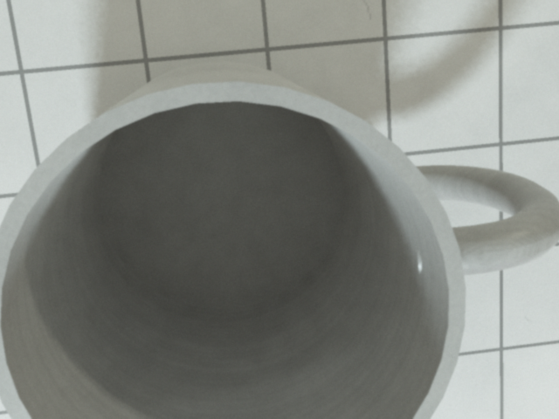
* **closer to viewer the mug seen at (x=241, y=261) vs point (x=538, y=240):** point (x=538, y=240)
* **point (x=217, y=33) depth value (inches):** 7.9
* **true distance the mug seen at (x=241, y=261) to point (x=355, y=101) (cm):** 6.2
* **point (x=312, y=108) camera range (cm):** 10.6
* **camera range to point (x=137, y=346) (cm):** 17.3
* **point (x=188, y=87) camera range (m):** 0.103
